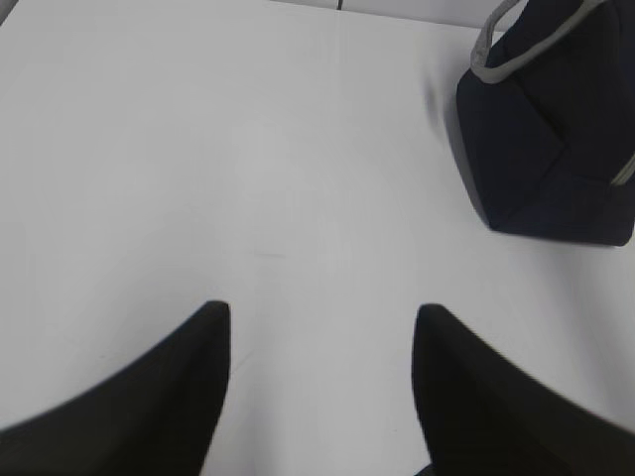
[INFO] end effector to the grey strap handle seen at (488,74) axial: 41.0 centimetres
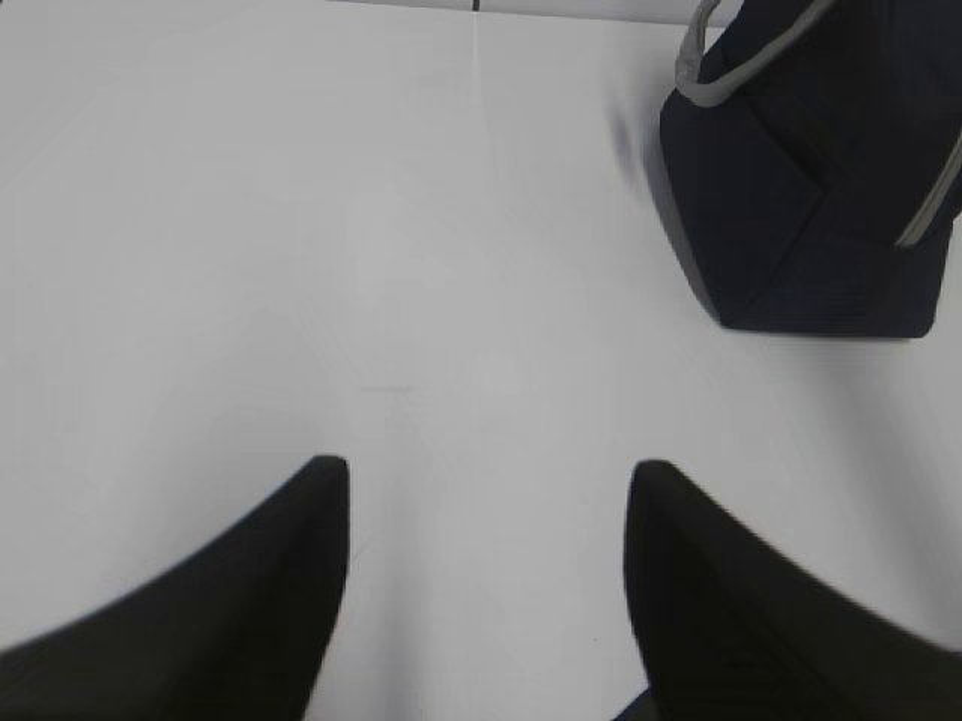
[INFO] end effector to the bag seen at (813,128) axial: 32.8 centimetres
